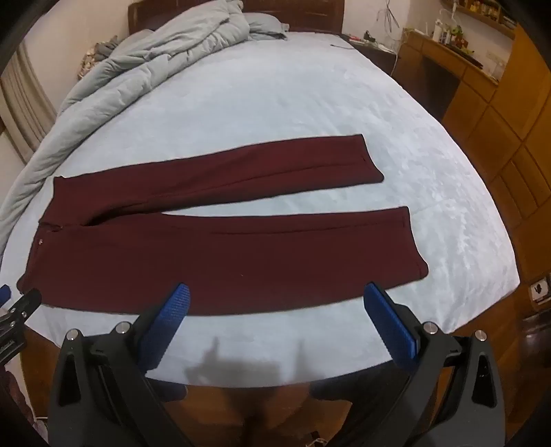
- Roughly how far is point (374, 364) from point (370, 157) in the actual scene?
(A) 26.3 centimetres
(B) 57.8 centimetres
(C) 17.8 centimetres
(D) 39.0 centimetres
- D
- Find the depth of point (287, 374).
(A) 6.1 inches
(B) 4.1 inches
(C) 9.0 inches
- C
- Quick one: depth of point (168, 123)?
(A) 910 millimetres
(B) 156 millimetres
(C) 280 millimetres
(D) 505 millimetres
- D
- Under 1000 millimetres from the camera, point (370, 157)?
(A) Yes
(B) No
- A
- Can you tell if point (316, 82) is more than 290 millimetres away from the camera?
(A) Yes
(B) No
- A
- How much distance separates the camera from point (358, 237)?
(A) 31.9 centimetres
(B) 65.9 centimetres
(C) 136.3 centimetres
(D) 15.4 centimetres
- A
